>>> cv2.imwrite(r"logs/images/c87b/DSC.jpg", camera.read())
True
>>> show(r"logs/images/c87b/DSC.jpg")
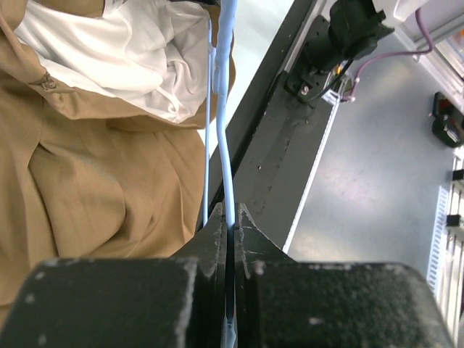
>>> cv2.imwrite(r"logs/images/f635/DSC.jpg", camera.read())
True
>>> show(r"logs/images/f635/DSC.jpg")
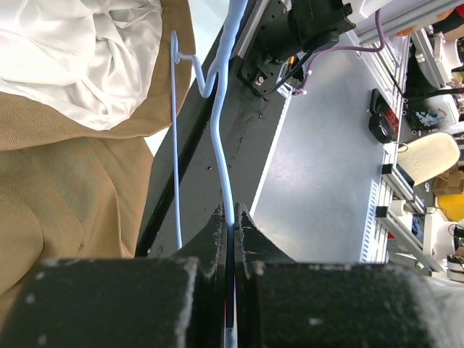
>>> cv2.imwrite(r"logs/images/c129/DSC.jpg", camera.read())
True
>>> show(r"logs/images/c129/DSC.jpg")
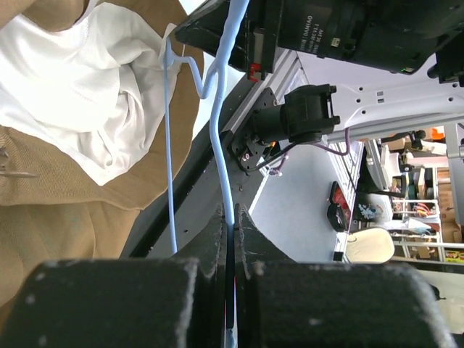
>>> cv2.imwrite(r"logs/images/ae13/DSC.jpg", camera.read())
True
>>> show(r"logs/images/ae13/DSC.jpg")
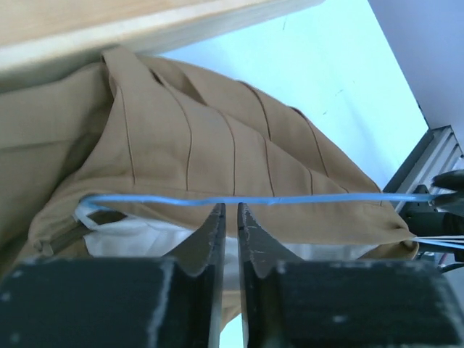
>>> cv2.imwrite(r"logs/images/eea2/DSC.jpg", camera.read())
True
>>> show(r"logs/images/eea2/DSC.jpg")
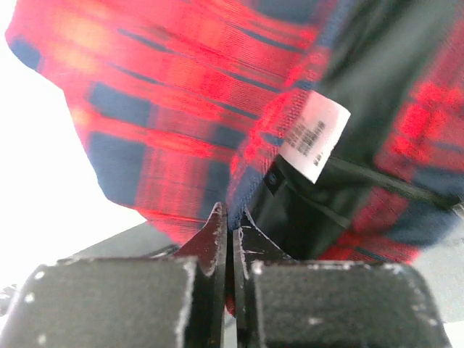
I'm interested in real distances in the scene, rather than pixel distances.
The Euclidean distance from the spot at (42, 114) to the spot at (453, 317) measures 41.8 centimetres.
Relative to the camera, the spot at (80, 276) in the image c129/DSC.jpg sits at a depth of 3.3 centimetres.
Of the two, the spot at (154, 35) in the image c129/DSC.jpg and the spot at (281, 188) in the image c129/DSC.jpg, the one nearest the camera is the spot at (154, 35) in the image c129/DSC.jpg.
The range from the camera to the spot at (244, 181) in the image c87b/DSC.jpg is 41.3 centimetres.
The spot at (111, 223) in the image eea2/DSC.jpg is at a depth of 30.4 centimetres.
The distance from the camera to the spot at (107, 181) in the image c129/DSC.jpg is 24.8 centimetres.
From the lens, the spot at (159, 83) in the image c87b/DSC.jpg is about 30.9 centimetres away.
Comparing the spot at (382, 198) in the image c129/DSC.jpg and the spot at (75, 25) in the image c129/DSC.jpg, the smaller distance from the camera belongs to the spot at (75, 25) in the image c129/DSC.jpg.
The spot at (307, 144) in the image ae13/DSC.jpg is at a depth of 29.4 centimetres.
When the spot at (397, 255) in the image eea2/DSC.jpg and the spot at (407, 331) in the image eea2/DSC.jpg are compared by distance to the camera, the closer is the spot at (407, 331) in the image eea2/DSC.jpg.
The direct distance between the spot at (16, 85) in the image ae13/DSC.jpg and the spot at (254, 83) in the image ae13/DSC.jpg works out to 24.5 centimetres.
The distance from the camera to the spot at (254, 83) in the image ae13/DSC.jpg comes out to 35.8 centimetres.
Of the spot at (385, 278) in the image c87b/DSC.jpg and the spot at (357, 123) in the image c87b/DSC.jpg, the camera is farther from the spot at (357, 123) in the image c87b/DSC.jpg.
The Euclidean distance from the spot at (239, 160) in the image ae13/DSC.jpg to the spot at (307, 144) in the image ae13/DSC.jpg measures 9.3 centimetres.
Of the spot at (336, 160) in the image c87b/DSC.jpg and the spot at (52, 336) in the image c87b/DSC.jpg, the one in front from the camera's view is the spot at (52, 336) in the image c87b/DSC.jpg.
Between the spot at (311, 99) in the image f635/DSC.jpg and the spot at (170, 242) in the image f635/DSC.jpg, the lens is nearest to the spot at (170, 242) in the image f635/DSC.jpg.
